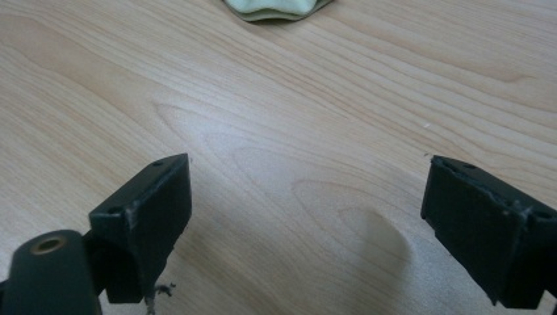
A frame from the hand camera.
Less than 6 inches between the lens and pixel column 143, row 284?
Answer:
Yes
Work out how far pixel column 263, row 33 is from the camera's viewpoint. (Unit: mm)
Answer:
Approximately 168 millimetres
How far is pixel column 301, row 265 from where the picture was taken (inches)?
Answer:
Approximately 4.0 inches
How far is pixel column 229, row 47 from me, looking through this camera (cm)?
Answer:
Approximately 16.1 centimetres
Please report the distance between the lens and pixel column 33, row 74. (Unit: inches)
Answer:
Approximately 5.6 inches
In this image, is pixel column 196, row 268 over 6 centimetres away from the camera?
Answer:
Yes
